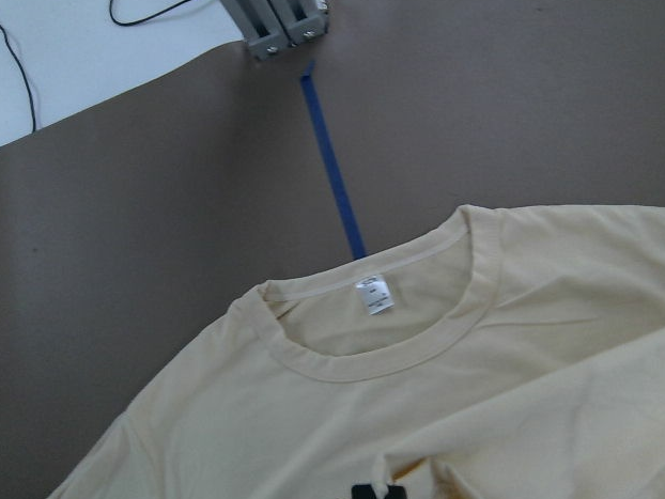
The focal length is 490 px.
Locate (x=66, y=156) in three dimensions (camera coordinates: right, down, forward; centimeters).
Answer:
(-24.4, -8.5, 45.4)

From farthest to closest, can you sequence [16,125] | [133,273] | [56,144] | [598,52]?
1. [16,125]
2. [56,144]
3. [133,273]
4. [598,52]

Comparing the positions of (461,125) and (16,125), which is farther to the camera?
(16,125)

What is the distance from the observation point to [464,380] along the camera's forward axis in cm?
32.3

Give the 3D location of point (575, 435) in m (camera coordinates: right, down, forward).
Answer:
(0.145, 0.111, 0.294)

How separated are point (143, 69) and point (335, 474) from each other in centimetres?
49.4

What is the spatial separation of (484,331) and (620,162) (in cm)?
14.7

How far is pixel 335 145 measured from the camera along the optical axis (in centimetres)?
38.8

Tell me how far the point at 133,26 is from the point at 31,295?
1.169ft

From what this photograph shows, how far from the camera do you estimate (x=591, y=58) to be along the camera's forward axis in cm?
35.1

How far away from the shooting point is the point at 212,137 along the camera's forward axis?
0.418 metres

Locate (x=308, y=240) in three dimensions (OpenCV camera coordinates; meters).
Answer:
(-0.018, -0.007, 0.377)

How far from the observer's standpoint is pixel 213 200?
0.405m

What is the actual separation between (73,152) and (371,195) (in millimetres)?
283

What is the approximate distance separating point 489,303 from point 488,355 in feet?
0.110

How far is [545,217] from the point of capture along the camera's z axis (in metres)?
0.333

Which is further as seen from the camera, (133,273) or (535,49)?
(133,273)

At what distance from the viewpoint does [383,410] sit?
33.2 centimetres

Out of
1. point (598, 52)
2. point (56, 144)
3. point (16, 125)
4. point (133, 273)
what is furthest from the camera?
point (16, 125)

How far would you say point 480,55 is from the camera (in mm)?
373

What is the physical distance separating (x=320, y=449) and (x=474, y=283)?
15.3 cm

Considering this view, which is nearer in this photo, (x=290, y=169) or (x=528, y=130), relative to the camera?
(x=528, y=130)

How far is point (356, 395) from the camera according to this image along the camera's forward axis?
1.113ft
